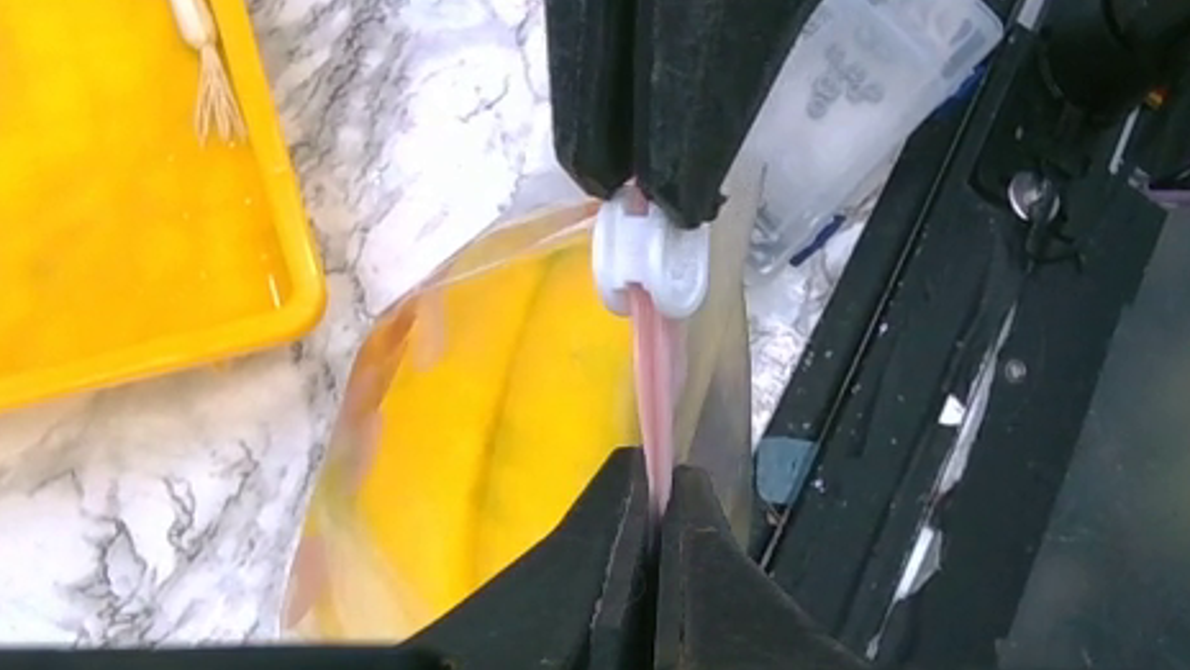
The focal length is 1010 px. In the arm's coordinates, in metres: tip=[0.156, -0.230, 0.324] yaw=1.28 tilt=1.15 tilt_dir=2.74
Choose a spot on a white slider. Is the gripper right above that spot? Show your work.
White slider: pixel (657, 255)
Spot straight below the gripper: (507, 585)
Gap right in the image ~ -0.008 m (measured parallel to the ground, though from here the point appears right of the landing spot)
Gap up in the image ~ 0.021 m
Image right, in the arm's axes = (cos(yaw), sin(yaw)) = (cos(1.28), sin(1.28)) = (0.287, 0.958)
Image up, in the arm's axes = (-sin(yaw), cos(yaw)) = (-0.958, 0.287)
Move = gap right * image right + gap up * image up = -0.008 * (0.287, 0.958) + 0.021 * (-0.958, 0.287) = (-0.022, -0.002) m
Target = tip + move = (0.156, -0.230) + (-0.022, -0.002) = (0.134, -0.232) m
Distance to move = sqrt((-0.022)**2 + (-0.002)**2) = 0.022 m
Lined up (within 0.02 m)? 0.022 >= 0.02, so no
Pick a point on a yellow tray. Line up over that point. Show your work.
Yellow tray: pixel (65, 247)
Spot straight below the gripper: (507, 585)
Gap right in the image ~ -0.190 m
Gap up in the image ~ 0.134 m
Image right, in the arm's axes = (cos(yaw), sin(yaw)) = (cos(1.28), sin(1.28)) = (0.287, 0.958)
Image up, in the arm's axes = (-sin(yaw), cos(yaw)) = (-0.958, 0.287)
Move = gap right * image right + gap up * image up = -0.190 * (0.287, 0.958) + 0.134 * (-0.958, 0.287) = (-0.183, -0.144) m
Target = tip + move = (0.156, -0.230) + (-0.183, -0.144) = (-0.027, -0.374) m
Distance to move = sqrt((-0.183)**2 + (-0.144)**2) = 0.233 m
Lined up to begin with (within 0.02 m)? 0.233 >= 0.02, so no
